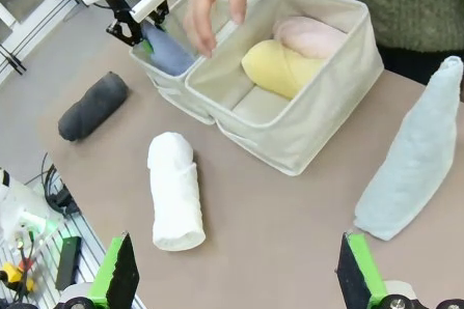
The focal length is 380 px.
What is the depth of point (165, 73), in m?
0.750
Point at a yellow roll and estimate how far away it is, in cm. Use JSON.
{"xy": [277, 69], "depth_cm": 67.1}
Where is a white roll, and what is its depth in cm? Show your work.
Pixel: (173, 178)
Edges: (151, 192), (198, 189)
Apparent size = √((198 − 151)² + (192 − 189)²) = 47 px
Real size ≈ 8.0 cm
Distance = focal length × real size ÷ apparent size = 380 × 8.0 ÷ 47 = 64.7 cm
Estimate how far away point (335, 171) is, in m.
0.587
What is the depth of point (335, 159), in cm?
59.8
